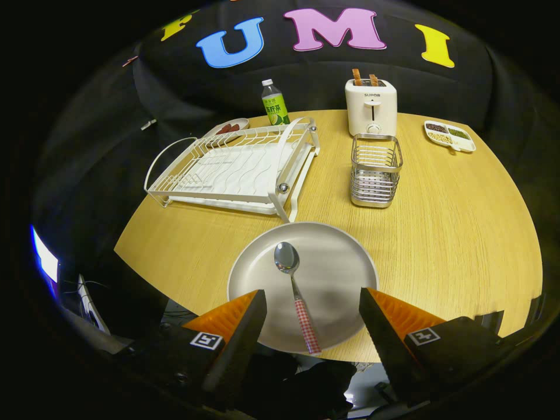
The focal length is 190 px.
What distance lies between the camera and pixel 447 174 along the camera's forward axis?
0.262 meters

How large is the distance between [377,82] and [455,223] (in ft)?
1.313

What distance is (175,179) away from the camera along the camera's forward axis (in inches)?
21.80

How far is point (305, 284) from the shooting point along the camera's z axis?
227 mm

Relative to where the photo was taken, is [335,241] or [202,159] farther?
[202,159]

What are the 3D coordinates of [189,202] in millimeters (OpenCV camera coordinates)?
(-234, -23, 452)

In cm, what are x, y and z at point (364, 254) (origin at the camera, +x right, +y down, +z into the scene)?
(10.1, 6.2, 20.9)

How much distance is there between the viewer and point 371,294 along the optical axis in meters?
0.113

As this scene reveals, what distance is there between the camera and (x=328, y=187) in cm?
33.6

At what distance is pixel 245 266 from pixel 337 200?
18.8 cm

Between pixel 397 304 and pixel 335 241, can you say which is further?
pixel 335 241

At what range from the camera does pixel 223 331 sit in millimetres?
82

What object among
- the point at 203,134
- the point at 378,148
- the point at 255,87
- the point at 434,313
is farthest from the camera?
the point at 203,134

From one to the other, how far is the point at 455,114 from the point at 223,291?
3.357ft

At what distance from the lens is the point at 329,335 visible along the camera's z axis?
164 mm

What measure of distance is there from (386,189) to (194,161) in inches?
22.33

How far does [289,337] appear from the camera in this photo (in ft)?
0.584
